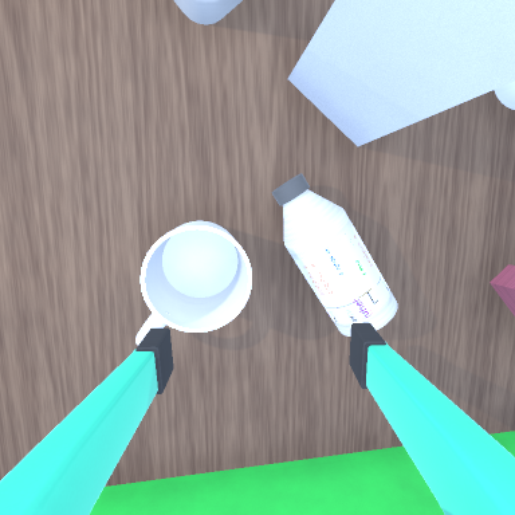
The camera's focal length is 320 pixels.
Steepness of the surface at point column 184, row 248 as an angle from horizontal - 0 deg
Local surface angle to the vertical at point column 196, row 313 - 0 deg
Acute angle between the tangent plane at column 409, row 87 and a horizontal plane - 90 deg
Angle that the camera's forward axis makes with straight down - 12 deg
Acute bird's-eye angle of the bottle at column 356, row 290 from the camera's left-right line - 57 deg
